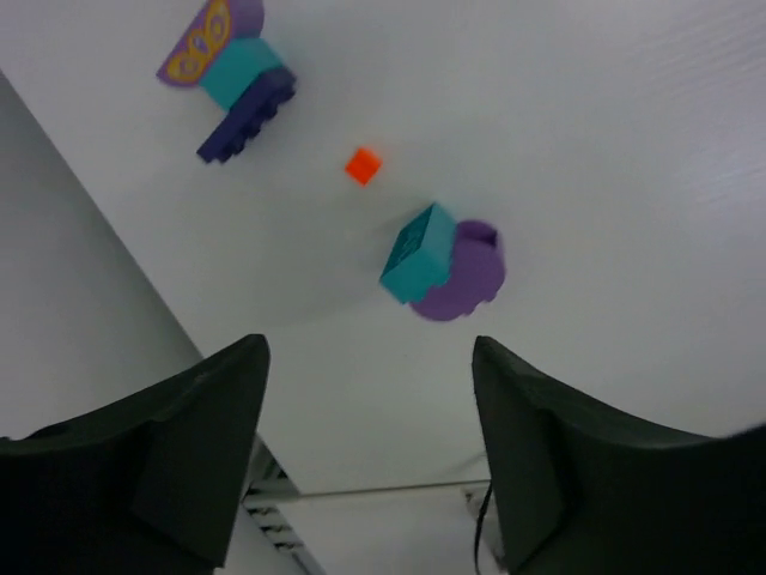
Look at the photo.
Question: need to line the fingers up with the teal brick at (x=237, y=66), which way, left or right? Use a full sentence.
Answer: To line up with the teal brick at (x=237, y=66), the gripper must shift left.

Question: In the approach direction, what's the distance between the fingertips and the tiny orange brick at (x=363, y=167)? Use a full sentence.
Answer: Along the gripper's pointing direction, the tiny orange brick at (x=363, y=167) lies ahead of the fingertips by 5.8 in.

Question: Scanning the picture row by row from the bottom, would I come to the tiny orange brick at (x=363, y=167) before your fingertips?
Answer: No.

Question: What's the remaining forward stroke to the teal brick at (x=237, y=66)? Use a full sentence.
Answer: Depth-wise, along the approach, the teal brick at (x=237, y=66) lies in front of the fingers by 6.0 in.

